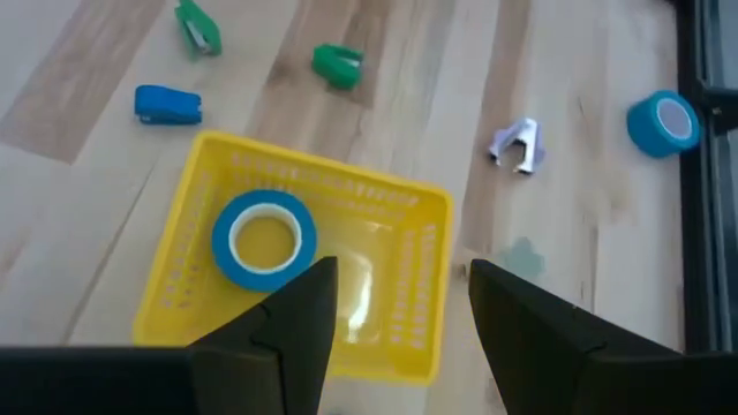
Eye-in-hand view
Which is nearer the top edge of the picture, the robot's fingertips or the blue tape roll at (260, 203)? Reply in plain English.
The blue tape roll at (260, 203) is nearer the top of the picture than the robot's fingertips.
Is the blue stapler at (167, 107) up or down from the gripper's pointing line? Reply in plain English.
To aim directly at the blue stapler at (167, 107), the end effector must shift, in its own frame, up.
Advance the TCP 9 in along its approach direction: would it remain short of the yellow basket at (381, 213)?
no
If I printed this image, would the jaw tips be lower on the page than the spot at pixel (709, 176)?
Yes.
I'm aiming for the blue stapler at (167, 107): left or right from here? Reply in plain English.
For alignment with the blue stapler at (167, 107), the direction of travel is left.
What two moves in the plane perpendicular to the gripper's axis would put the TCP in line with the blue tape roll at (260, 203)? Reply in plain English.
The alignment correction needed for the blue tape roll at (260, 203) in gripper coordinates is 78 mm left and 21 mm down.
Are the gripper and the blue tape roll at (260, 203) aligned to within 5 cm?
no
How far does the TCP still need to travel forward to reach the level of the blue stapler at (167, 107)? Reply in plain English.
Projected onto the approach axis, the distance from the fingertips to the blue stapler at (167, 107) comes to 149 mm.
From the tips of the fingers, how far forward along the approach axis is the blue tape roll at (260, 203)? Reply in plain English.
Measured along the approach axis, the fingertips are short of the blue tape roll at (260, 203) by 120 mm.
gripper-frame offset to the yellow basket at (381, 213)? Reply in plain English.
The fingertips will meet the yellow basket at (381, 213) after a gripper-frame move of 3 mm left, 38 mm down and 146 mm forward.
